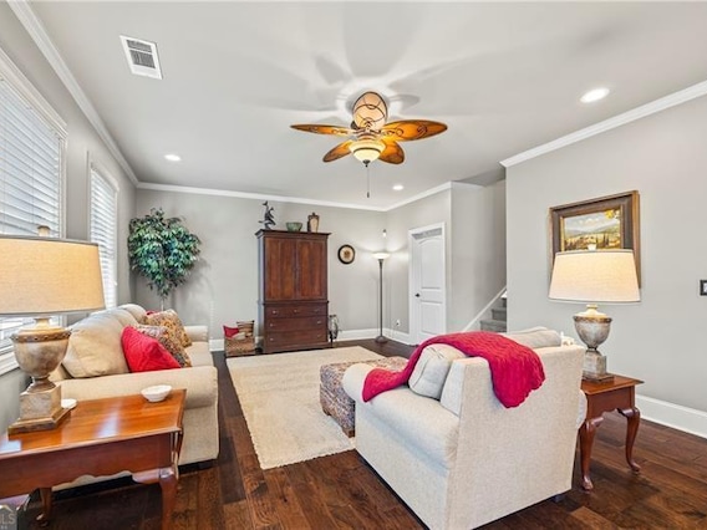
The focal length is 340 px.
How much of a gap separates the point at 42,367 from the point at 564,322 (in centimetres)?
421

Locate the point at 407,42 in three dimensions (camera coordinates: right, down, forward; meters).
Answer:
(0.32, -1.35, 2.07)

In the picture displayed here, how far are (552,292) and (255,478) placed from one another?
7.31ft

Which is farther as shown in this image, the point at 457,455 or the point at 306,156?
the point at 306,156

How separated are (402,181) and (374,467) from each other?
3.95 metres

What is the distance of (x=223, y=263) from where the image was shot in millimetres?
5511

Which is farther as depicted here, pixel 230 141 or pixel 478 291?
pixel 478 291

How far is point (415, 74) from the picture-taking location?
7.84 feet

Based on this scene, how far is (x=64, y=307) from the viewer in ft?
3.94

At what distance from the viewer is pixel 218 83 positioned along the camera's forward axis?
2.48 m

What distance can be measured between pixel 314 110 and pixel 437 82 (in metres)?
1.02

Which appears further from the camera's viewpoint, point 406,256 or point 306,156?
point 406,256

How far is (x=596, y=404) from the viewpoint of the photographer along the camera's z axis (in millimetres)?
2016

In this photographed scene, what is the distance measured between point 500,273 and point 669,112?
3100mm

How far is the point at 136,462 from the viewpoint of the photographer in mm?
1328

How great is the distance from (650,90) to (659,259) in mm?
1363

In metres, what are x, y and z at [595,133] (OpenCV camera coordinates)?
(2.33, -1.27, 3.38)

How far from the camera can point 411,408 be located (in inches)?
63.8

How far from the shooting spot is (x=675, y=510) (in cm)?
188

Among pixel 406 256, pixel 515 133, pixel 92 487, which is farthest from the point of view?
pixel 406 256

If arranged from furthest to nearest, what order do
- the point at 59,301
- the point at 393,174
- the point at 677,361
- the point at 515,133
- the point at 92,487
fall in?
the point at 393,174 > the point at 515,133 > the point at 677,361 > the point at 92,487 > the point at 59,301

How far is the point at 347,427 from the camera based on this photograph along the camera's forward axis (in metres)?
2.60

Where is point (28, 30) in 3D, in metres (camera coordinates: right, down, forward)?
(-1.82, -1.31, 1.80)
